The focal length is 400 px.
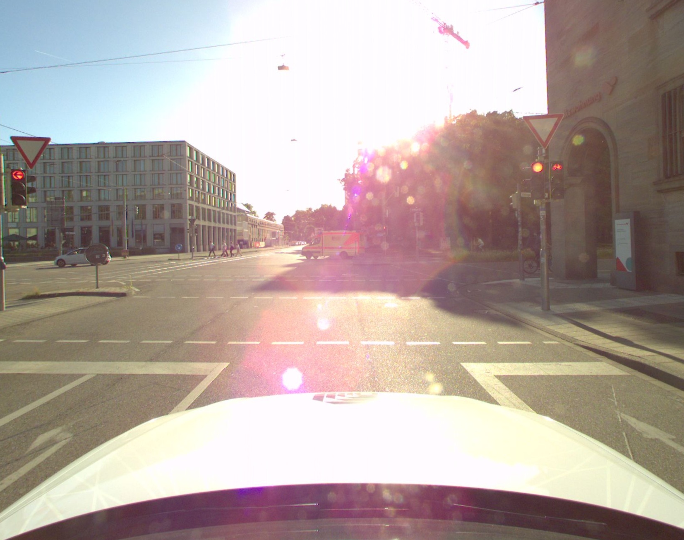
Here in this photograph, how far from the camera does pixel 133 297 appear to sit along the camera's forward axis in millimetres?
11381

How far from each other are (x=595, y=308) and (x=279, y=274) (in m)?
13.4

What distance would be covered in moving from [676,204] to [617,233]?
1.60 meters

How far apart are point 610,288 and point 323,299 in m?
7.58

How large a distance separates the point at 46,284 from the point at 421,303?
1531 cm

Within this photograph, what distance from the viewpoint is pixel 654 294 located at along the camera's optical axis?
30.2 ft

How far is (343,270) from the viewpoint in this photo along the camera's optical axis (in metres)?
21.2

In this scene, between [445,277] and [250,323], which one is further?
[445,277]

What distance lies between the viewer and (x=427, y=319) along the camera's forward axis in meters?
8.20

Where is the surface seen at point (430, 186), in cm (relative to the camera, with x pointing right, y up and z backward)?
(923, 868, -4173)

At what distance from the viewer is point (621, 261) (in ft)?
33.8

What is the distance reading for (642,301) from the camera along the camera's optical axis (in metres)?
8.58

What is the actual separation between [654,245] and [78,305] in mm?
14069

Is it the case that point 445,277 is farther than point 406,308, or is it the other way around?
point 445,277

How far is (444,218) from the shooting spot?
1814 inches

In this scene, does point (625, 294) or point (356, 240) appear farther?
point (356, 240)

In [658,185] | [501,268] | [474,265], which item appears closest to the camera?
[658,185]

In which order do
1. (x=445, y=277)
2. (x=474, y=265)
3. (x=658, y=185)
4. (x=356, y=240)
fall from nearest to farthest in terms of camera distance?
(x=658, y=185) < (x=445, y=277) < (x=474, y=265) < (x=356, y=240)

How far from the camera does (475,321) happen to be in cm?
821

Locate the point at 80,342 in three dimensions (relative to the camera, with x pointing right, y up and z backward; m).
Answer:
(-4.18, -1.13, -6.49)

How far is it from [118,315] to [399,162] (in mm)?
38823

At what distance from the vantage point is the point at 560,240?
13.9 metres

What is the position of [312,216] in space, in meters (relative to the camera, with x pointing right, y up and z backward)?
(-5.62, 10.23, -75.83)
